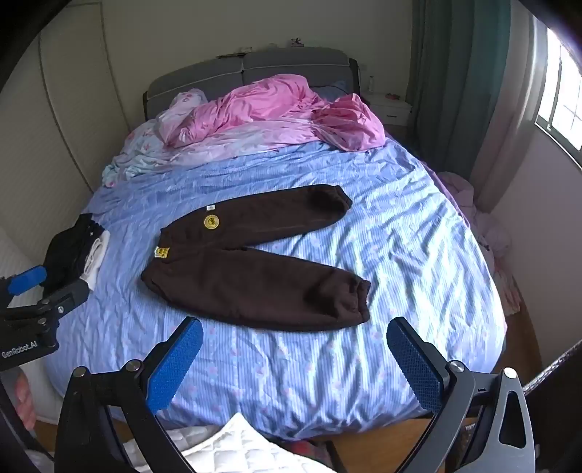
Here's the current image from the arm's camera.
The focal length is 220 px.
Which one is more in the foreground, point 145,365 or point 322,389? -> point 145,365
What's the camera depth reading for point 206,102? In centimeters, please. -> 122.7 cm
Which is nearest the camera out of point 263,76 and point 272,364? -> point 272,364
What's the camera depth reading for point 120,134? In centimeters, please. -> 150.0 cm
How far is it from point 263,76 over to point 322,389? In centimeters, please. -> 190.3 cm
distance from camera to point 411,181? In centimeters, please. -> 68.6 cm
